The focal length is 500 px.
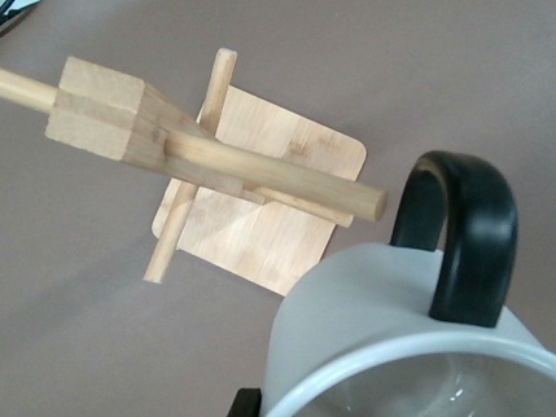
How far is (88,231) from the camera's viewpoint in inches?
19.61

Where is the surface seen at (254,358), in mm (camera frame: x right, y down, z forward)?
(-22, 145, 477)

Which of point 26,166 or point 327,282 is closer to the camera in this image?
point 327,282

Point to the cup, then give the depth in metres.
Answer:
[445,395], 0.196 metres

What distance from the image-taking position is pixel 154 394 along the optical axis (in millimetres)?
485

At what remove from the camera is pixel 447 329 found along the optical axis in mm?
109

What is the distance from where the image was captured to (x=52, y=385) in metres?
0.495

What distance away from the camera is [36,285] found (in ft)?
1.644

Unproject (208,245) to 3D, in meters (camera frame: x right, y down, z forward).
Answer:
(-0.066, 0.036, 0.477)

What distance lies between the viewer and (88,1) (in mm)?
506

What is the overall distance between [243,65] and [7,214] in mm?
277

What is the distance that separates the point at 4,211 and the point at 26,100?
0.393m

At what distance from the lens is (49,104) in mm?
166

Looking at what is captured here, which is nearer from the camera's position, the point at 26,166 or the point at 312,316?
the point at 312,316

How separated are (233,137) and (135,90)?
0.327m

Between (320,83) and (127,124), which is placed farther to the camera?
(320,83)

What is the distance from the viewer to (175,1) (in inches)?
19.61

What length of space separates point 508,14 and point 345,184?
404mm
